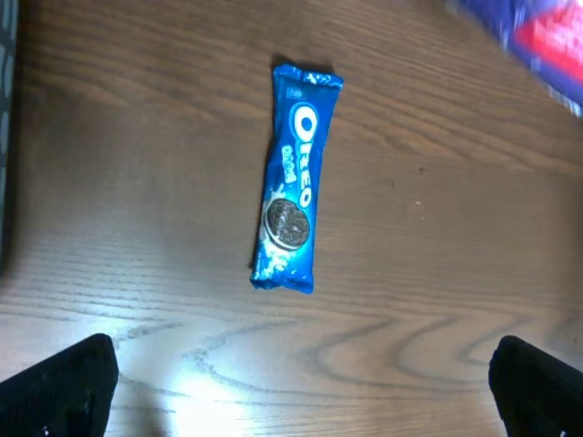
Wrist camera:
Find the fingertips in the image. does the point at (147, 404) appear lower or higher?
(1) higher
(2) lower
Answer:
2
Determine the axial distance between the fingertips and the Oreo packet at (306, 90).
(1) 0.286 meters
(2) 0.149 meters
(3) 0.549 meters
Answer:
1
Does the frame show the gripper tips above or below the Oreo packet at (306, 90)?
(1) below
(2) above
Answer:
1
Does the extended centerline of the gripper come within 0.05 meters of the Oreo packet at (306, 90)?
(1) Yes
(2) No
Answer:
1
